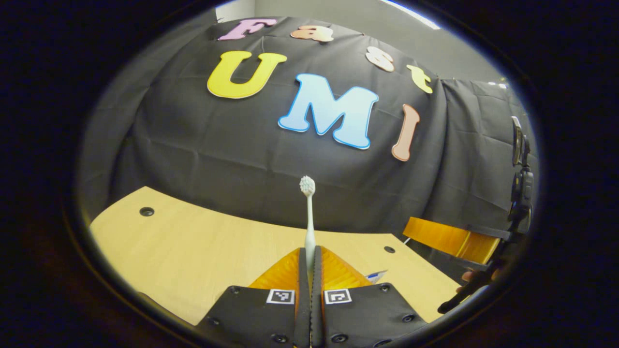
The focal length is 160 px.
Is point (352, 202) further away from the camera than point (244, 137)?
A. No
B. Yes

B

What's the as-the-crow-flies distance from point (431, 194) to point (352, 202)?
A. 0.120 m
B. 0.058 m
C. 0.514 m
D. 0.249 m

C

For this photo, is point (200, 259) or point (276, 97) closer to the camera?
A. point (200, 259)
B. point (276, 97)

A

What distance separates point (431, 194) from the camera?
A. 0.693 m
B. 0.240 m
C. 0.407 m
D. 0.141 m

A

